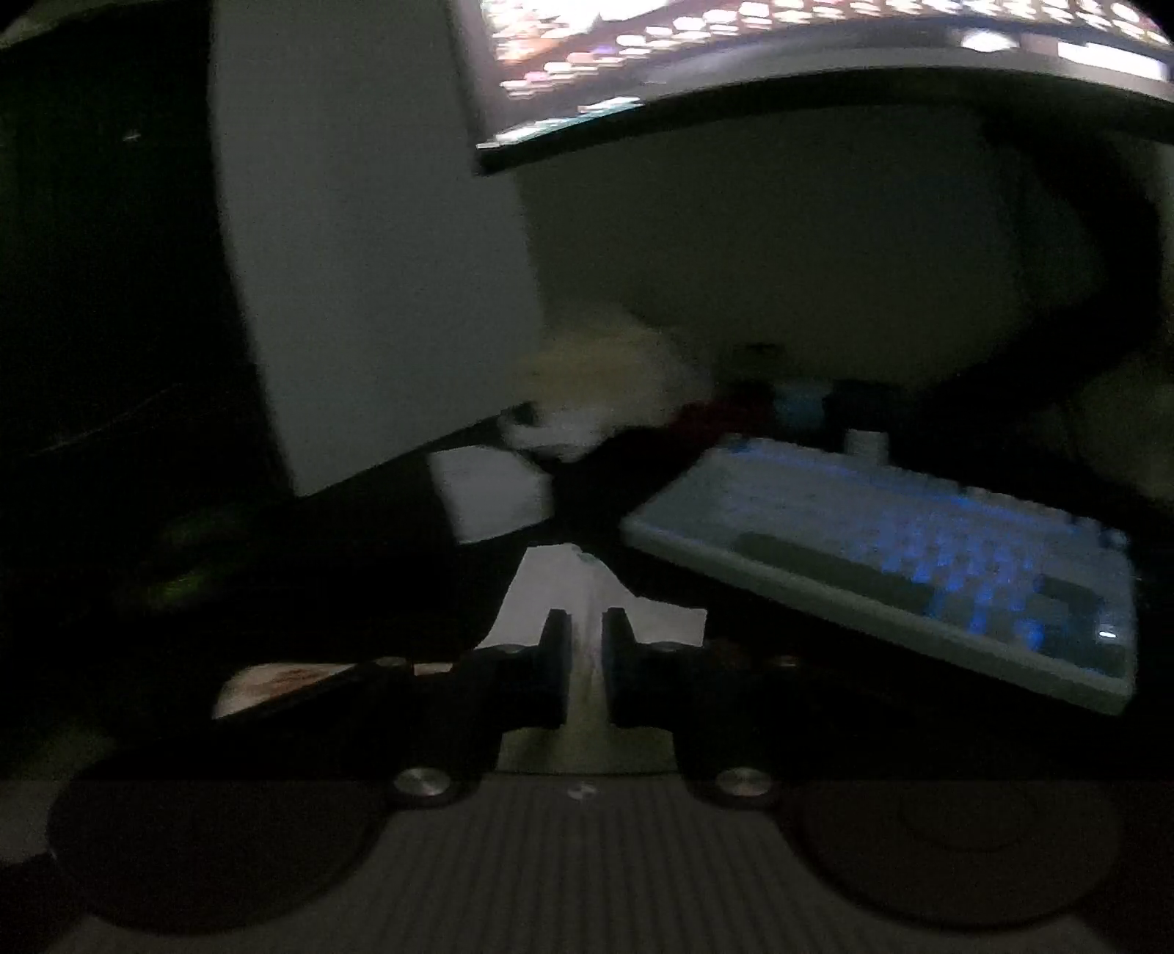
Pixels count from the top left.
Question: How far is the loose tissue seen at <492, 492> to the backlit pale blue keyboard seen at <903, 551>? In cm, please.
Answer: 27.1

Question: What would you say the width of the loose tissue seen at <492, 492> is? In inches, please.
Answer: 3.1

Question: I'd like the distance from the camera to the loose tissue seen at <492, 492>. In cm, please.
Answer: 38.6

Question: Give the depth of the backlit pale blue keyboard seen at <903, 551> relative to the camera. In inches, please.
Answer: 10.2

